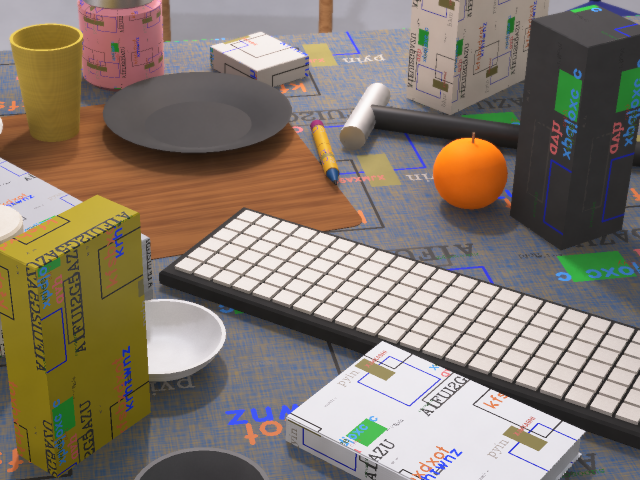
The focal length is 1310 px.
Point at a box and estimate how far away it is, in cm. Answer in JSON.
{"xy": [260, 59], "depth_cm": 144.2}
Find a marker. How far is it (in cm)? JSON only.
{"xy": [325, 151], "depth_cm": 128.1}
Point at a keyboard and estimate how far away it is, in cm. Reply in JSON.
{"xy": [422, 317], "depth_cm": 103.1}
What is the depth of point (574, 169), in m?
1.117
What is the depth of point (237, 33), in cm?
339.0
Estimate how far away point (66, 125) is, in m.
1.311
